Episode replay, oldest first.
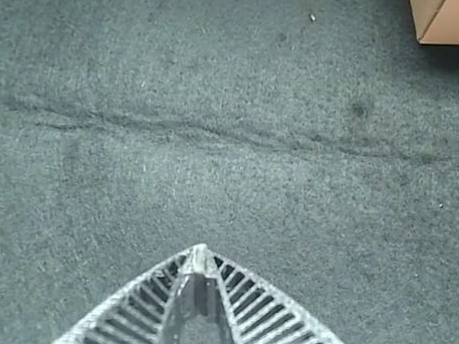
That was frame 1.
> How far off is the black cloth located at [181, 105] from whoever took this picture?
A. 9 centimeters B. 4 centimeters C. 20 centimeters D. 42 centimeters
C
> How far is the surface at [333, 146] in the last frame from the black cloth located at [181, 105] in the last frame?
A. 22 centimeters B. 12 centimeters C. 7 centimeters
C
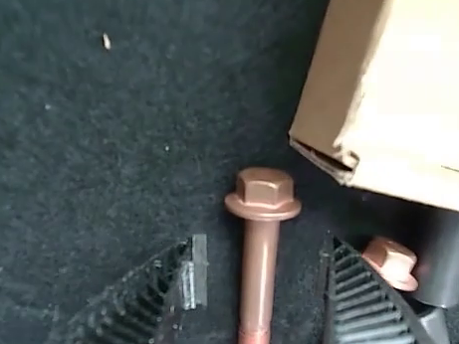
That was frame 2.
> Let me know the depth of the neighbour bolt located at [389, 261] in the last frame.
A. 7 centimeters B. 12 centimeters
B
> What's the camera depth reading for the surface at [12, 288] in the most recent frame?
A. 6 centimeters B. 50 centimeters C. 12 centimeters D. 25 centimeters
C
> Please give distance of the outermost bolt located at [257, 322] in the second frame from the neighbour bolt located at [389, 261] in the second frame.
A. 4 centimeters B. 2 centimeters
A
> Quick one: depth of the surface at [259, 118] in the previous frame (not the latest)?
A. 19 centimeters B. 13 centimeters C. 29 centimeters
A
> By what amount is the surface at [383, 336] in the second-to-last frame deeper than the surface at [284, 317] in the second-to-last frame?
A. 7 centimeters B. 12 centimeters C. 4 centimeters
A
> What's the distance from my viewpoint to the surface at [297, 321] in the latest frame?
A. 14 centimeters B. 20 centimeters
A
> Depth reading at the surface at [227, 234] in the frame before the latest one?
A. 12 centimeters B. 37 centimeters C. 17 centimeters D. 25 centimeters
C
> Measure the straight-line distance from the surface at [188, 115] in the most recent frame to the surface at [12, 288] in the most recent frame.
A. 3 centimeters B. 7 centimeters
B
